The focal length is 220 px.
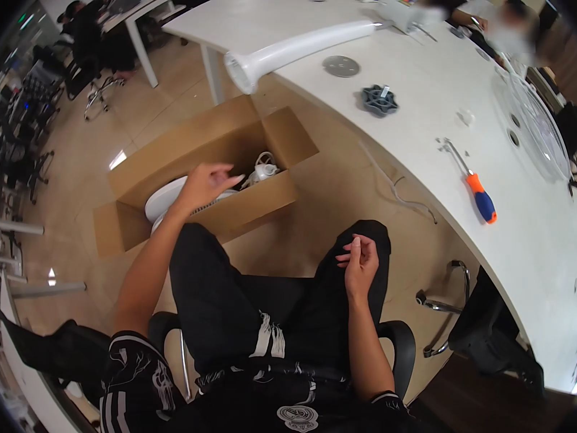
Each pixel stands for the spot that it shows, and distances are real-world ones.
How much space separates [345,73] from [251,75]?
0.672 ft

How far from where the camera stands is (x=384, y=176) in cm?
111.6

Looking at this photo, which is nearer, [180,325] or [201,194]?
[201,194]

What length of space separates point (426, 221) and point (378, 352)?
96.9 cm

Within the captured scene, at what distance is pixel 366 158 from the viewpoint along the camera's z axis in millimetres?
1132

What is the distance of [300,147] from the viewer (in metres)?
0.62

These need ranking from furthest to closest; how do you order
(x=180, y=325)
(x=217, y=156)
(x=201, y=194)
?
1. (x=217, y=156)
2. (x=180, y=325)
3. (x=201, y=194)

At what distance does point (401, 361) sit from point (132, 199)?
0.95 meters

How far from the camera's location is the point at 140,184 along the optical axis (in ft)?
2.10

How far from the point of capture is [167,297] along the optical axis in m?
0.46

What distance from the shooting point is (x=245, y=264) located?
1093 millimetres

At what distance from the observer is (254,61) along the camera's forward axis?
0.34 meters

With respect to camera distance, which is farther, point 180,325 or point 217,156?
point 217,156

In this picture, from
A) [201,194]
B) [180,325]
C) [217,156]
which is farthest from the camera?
[217,156]

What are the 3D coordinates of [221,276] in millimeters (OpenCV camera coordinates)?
(-164, 147, 513)

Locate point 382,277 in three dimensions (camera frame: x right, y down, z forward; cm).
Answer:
(23.2, 14.8, 49.5)

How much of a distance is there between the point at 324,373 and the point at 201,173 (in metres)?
0.47

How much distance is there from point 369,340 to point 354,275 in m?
0.14

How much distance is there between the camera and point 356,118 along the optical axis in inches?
14.38

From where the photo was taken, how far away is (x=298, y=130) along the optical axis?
0.63m

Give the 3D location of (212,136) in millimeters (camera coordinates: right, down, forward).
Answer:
(-234, -247, 626)

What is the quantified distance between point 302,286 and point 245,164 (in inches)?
17.61
